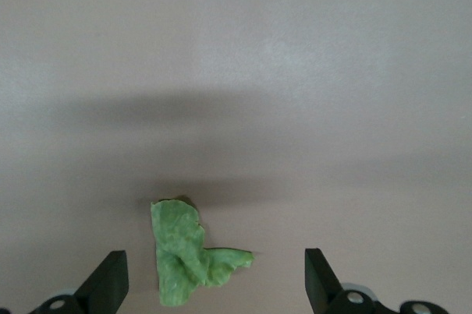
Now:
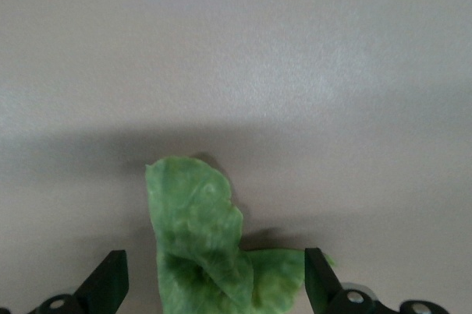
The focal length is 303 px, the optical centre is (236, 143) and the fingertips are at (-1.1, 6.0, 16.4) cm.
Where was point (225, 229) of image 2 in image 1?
[193, 238]
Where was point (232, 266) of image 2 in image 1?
[197, 258]
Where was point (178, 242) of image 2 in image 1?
[168, 245]
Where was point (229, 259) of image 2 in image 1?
[196, 254]
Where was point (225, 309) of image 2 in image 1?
[193, 280]
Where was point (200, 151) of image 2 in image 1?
[181, 194]
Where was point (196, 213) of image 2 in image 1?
[178, 230]
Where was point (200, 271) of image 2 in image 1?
[180, 260]
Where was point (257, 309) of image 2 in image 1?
[209, 281]
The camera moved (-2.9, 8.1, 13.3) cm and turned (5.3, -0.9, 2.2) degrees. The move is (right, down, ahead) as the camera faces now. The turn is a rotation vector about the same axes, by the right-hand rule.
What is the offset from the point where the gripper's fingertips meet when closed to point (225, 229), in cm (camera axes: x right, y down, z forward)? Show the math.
Match in image 1: (193, 238)
Lens distortion: small
Corrected for the turn = (193, 238) rotated by (-5.3, 0.9, -2.2) degrees = (201, 271)
Disparity in y = 271 - 229 = 42 px
Pixels from centre = 271 - 143 = 128 px
Depth = (focal length * move down - pixels from centre * move ahead) / disparity = (303 * 8.1 - 128 * 13.3) / 42 = (2454.3 - 1702.4) / 42 = 751.9 / 42 = 17.9 cm
Right of the camera = (x - centre x) * depth / focal length = (225 - 236) * 17.9 / 303 = -0.6 cm
Down from the camera = (y - centre y) * depth / focal length = (229 - 143) * 17.9 / 303 = 5.1 cm
Offset = (right, down, depth) - fingertips = (-0.6, 5.1, 17.9) - (-1.1, 6.0, 16.4) = (0.5, -0.9, 1.5) cm
Is that point where the fingertips would close? no
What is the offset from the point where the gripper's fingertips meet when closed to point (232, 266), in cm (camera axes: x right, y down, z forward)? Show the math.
Match in image 1: (197, 258)
Lens distortion: small
Corrected for the turn = (197, 258) rotated by (-5.3, 0.9, -2.2) degrees = (205, 292)
Disparity in x = 205 - 232 = -27 px
Pixels from centre = 205 - 236 = -31 px
Depth = (focal length * move right - pixels from centre * move ahead) / disparity = (303 * (-2.9) - (-31) * 13.3) / (-27) = (-878.7 - (-412.3)) / (-27) = -466.4 / (-27) = 17.3 cm
Right of the camera = (x - centre x) * depth / focal length = (232 - 236) * 17.3 / 303 = -0.2 cm
Down from the camera = (y - centre y) * depth / focal length = (266 - 143) * 17.3 / 303 = 7.0 cm
Offset = (right, down, depth) - fingertips = (-0.2, 7.0, 17.3) - (-1.1, 6.0, 16.4) = (0.9, 1.0, 0.9) cm
Is that point where the fingertips would close? maybe
